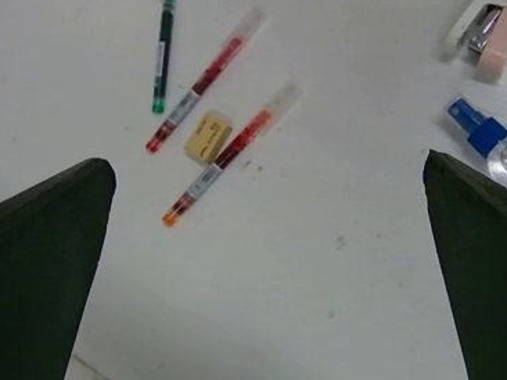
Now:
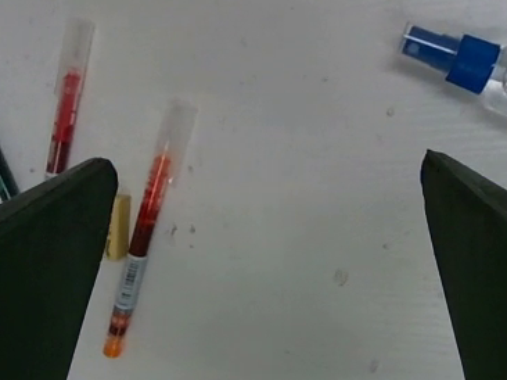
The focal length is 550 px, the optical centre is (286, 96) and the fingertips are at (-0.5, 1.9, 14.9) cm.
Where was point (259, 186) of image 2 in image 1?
[316, 159]
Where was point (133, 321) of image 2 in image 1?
[193, 207]
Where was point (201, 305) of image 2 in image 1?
[240, 218]
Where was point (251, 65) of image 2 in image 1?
[349, 83]
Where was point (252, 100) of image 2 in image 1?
[339, 104]
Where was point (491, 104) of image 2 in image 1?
[490, 169]
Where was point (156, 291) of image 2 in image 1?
[217, 196]
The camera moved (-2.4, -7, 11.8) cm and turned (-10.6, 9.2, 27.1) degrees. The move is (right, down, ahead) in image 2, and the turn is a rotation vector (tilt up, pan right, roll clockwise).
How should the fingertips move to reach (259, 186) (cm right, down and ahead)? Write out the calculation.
Same point in image 1: (316, 159)
Lens distortion: small
Corrected for the turn = (316, 159) rotated by (10.6, -9.2, -27.1) degrees = (232, 61)
Shift in y = 61 - 186 = -125 px
Pixels from centre = 61 - 96 = -35 px
Depth = (focal length * move down - pixels from centre * move ahead) / shift = (550 * (-7) - (-35) * 11.8) / (-125) = (-3850 - (-413)) / (-125) = -3437 / (-125) = 27.5 cm
Right of the camera = (x - centre x) * depth / focal length = (259 - 286) * 27.5 / 550 = -1.4 cm
Down from the camera = (y - centre y) * depth / focal length = (186 - 96) * 27.5 / 550 = 4.5 cm
From the fingertips = (right, down, depth) - fingertips = (-1.4, 4.5, 27.5) - (-0.5, 1.9, 14.9) = (-0.9, 2.6, 12.6) cm
Between the fingers? no
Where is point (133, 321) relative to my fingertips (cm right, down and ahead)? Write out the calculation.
Same point in image 1: (193, 207)
Lens distortion: small
Corrected for the turn = (193, 207) rotated by (10.6, -9.2, -27.1) degrees = (144, 160)
Shift in y = 160 - 321 = -161 px
Pixels from centre = 160 - 96 = 64 px
Depth = (focal length * move down - pixels from centre * move ahead) / shift = (550 * (-7) - 64 * 11.8) / (-161) = (-3850 - 755.2) / (-161) = -4605.2 / (-161) = 28.6 cm
Right of the camera = (x - centre x) * depth / focal length = (133 - 286) * 28.6 / 550 = -8.0 cm
Down from the camera = (y - centre y) * depth / focal length = (321 - 96) * 28.6 / 550 = 11.7 cm
From the fingertips = (right, down, depth) - fingertips = (-8.0, 11.7, 28.6) - (-0.5, 1.9, 14.9) = (-7.5, 9.8, 13.7) cm
Between the fingers? no
